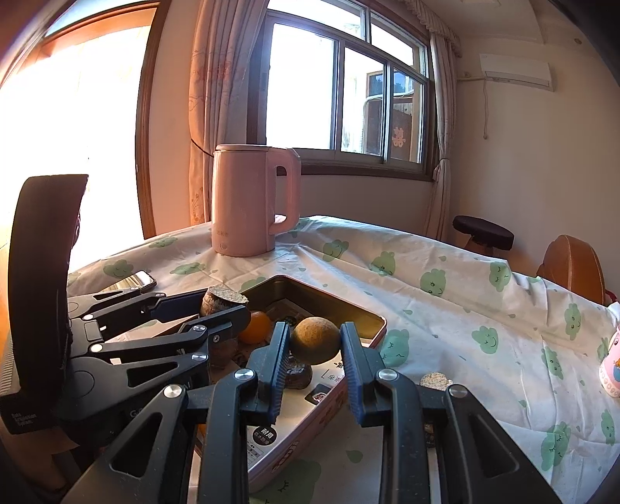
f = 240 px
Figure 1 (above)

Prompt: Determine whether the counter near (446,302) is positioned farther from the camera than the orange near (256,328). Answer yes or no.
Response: Yes.

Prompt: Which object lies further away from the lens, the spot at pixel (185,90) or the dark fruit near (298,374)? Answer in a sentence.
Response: As for the spot at pixel (185,90) and the dark fruit near (298,374), the farther away is the spot at pixel (185,90).

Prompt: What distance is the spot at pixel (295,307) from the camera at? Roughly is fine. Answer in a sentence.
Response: The spot at pixel (295,307) has a depth from the camera of 12 inches.

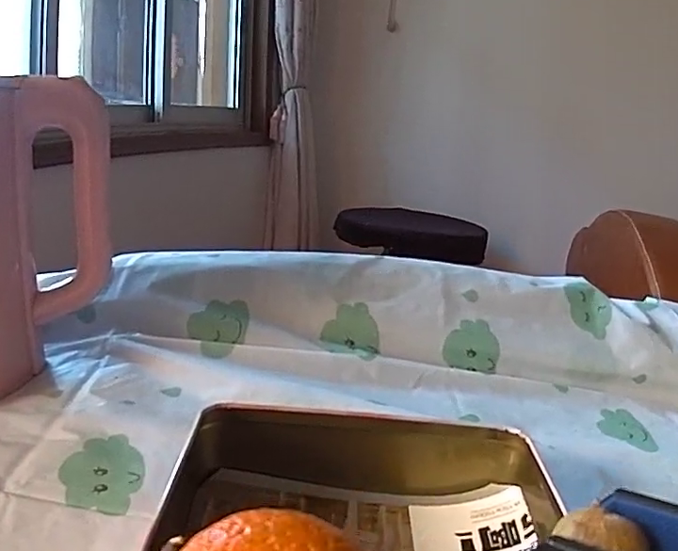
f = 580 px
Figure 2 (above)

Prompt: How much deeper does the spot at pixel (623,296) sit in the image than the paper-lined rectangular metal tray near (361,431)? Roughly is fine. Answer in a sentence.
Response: From the viewpoint, the spot at pixel (623,296) is farther than the paper-lined rectangular metal tray near (361,431) by approximately 48 inches.

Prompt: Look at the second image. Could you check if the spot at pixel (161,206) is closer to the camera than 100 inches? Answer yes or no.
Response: Yes.

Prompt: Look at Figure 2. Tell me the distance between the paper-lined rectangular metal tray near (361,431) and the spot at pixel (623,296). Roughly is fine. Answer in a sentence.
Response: The estimated distance from the spot at pixel (623,296) to the paper-lined rectangular metal tray near (361,431) is 57 inches.

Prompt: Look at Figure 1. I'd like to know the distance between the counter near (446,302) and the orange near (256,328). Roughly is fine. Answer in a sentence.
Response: The 3D distance between the counter near (446,302) and the orange near (256,328) comes to 11 inches.

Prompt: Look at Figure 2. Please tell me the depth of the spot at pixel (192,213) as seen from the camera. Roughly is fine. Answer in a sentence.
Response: The range from the camera to the spot at pixel (192,213) is 75 inches.

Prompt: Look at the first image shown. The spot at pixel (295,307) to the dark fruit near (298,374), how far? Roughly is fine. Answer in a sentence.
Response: Between the spot at pixel (295,307) and the dark fruit near (298,374), the distance is 5 inches.

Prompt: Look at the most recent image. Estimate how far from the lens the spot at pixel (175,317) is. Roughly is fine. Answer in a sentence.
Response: The spot at pixel (175,317) sits 16 inches from the camera.

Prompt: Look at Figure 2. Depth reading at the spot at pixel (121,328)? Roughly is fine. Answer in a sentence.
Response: The depth at the spot at pixel (121,328) is 16 inches.

